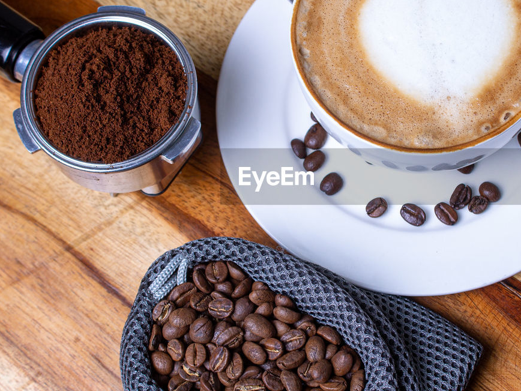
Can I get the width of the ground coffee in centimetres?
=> 5.8 centimetres
